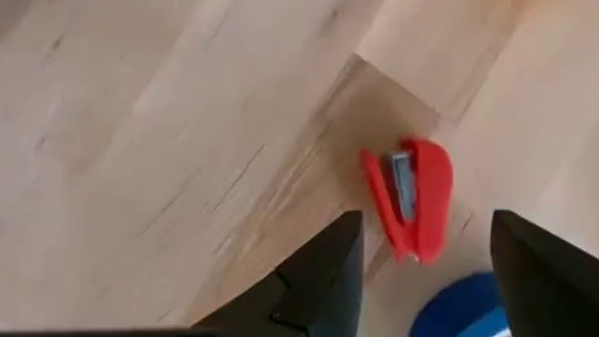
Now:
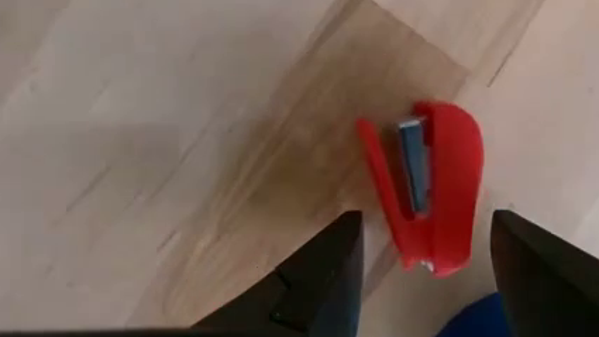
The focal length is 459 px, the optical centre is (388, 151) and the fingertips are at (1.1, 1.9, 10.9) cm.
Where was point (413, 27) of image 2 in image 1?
[401, 84]
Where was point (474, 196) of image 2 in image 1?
[446, 207]
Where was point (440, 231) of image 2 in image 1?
[422, 233]
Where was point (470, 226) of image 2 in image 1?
[443, 228]
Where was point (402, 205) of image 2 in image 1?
[395, 214]
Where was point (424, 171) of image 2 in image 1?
[411, 189]
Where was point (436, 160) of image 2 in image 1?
[419, 181]
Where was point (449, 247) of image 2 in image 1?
[429, 244]
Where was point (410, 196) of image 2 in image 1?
[401, 208]
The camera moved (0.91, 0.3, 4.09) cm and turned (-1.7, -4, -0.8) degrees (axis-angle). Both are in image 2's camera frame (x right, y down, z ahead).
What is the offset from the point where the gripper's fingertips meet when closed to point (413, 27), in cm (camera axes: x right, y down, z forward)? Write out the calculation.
Match in image 1: (401, 84)
Lens distortion: small
Without the rotation = (401, 84) rotated by (1.7, 4, 0.8) degrees = (434, 70)
Parallax in y = 70 - 27 = 43 px
Pixels from centre = 70 - 151 = -81 px
Depth = (focal length * move down - pixels from centre * move ahead) / parallax = (459 * 0.3 - (-81) * 4.09) / 43 = (137.7 - (-331.29)) / 43 = 468.99 / 43 = 10.9 cm
Right of the camera = (x - centre x) * depth / focal length = (413 - 388) * 10.9 / 459 = 0.6 cm
Down from the camera = (y - centre y) * depth / focal length = (27 - 151) * 10.9 / 459 = -2.9 cm
Offset = (right, down, depth) - fingertips = (0.6, -2.9, 10.9) - (1.1, 1.9, 10.9) = (-0.5, -4.8, 0.0) cm
Between the fingers? no
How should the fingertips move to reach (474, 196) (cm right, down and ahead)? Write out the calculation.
Match in image 1: (446, 207)
Lens distortion: small
Without the rotation = (446, 207) rotated by (1.7, 4, 0.8) degrees = (478, 195)
Parallax in x = 478 - 474 = 4 px, too small to triangulate
Estimated depth: about 10.3 cm
Right of the camera = (x - centre x) * depth / focal length = (474 - 388) * 10.3 / 459 = 1.9 cm
Down from the camera = (y - centre y) * depth / focal length = (196 - 151) * 10.3 / 459 = 1.0 cm
Offset = (right, down, depth) - fingertips = (1.9, 1.0, 10.3) - (1.1, 1.9, 10.9) = (0.8, -0.9, -0.6) cm
Between the fingers? maybe
